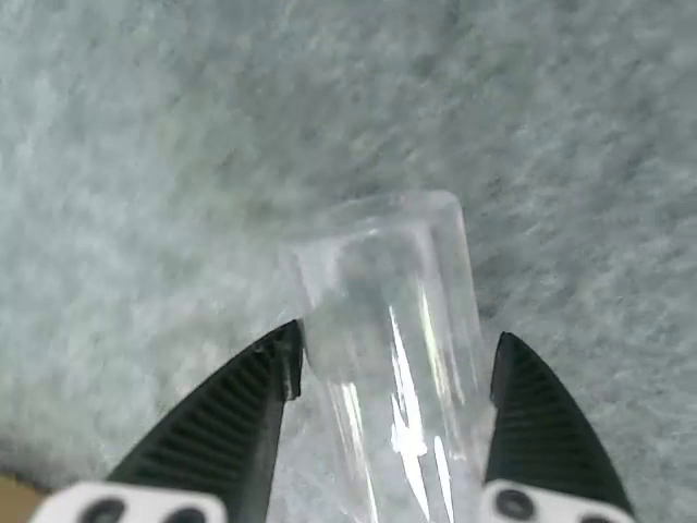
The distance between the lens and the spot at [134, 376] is 18 cm.
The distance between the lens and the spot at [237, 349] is 16 cm.
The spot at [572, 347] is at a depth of 13 cm.
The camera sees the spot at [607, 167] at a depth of 11 cm.
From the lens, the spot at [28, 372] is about 19 cm away.
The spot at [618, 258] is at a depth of 12 cm.
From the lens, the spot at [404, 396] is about 13 cm away.
